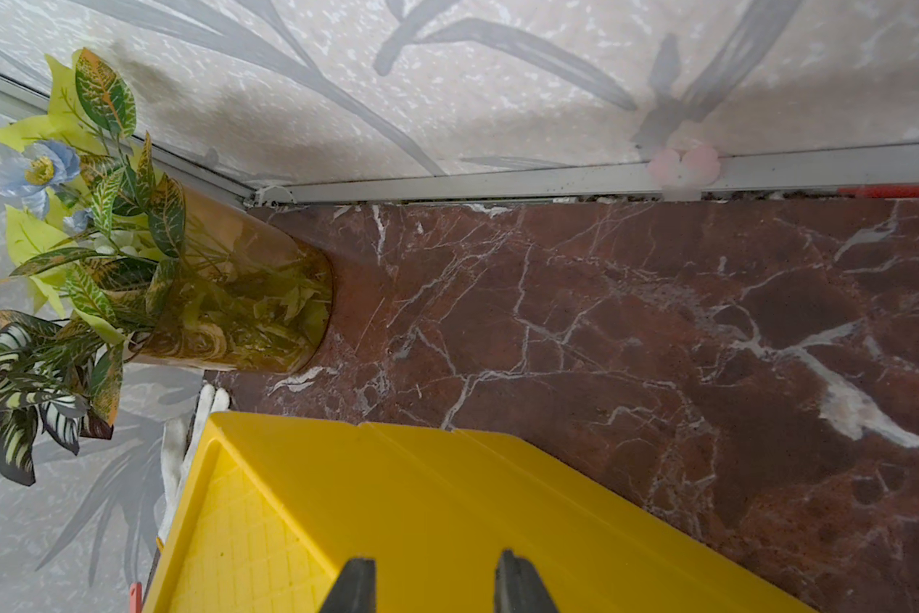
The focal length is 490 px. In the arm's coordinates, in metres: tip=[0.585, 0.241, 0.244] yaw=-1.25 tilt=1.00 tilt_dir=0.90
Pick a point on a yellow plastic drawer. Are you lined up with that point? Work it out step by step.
Yellow plastic drawer: pixel (635, 570)
Where the gripper would land if it went straight down: (715, 513)
Offset right in the image ~ -0.009 m
Offset up in the image ~ -0.015 m
Image right, in the arm's axes = (cos(yaw), sin(yaw)) = (cos(-1.25), sin(-1.25)) = (0.315, -0.949)
Image up, in the arm's axes = (-sin(yaw), cos(yaw)) = (0.949, 0.315)
Move = offset right * image right + offset up * image up = -0.009 * (0.315, -0.949) + (-0.015) * (0.949, 0.315) = (-0.017, 0.004) m
Goal = tip + move = (0.585, 0.241) + (-0.017, 0.004) = (0.568, 0.245) m
Distance to move = sqrt((-0.017)**2 + 0.004**2) = 0.017 m
Lined up (within 0.02 m)? 0.017 < 0.02, so yes
